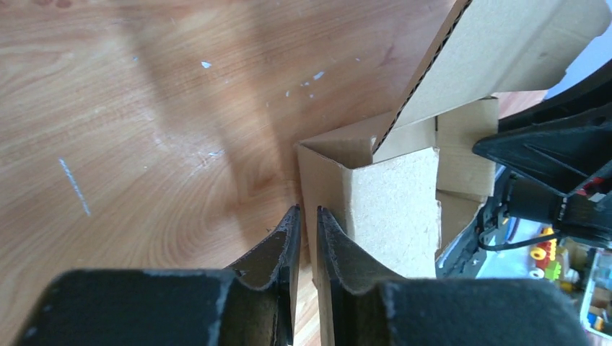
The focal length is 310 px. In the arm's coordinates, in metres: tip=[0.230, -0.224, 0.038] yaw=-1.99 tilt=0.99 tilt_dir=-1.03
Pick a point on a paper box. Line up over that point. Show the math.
Paper box: pixel (387, 176)
Where the gripper would land: (269, 200)
Error right in the image ≈ 0.022 m
Error up in the image ≈ 0.019 m
Image right, in the arm's axes = (cos(yaw), sin(yaw)) = (cos(-1.99), sin(-1.99)) = (-0.407, -0.913)
Image up, in the arm's axes = (-sin(yaw), cos(yaw)) = (0.913, -0.407)
Move = error right * image right + error up * image up = 0.022 * (-0.407, -0.913) + 0.019 * (0.913, -0.407) = (0.008, -0.028) m
Target = tip + move = (0.230, -0.224) + (0.008, -0.028) = (0.238, -0.252) m
Distance to move = sqrt(0.008^2 + (-0.028)^2) = 0.029 m
Lined up to begin with (within 0.02 m)? 0.029 >= 0.02, so no
